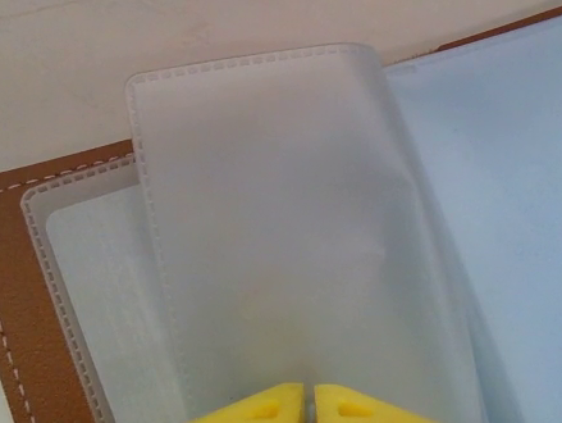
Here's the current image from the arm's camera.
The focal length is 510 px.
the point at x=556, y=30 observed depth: 10.7cm.
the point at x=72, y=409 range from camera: 9.4cm.
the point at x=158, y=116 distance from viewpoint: 9.7cm.
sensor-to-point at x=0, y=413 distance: 9.4cm.
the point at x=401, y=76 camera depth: 10.1cm.
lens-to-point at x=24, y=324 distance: 9.6cm.
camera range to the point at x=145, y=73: 10.5cm.
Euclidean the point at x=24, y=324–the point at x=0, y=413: 1.7cm.
